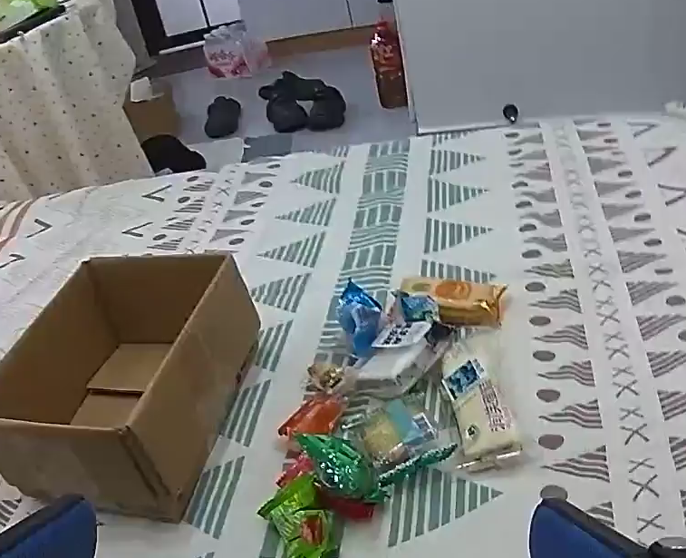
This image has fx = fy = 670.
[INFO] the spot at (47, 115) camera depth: 1.101 metres
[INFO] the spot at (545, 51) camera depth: 1.662 metres
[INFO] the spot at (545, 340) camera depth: 0.515 metres
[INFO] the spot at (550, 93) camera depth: 1.726 metres
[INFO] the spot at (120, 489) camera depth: 0.406 metres
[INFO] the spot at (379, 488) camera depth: 0.404 metres
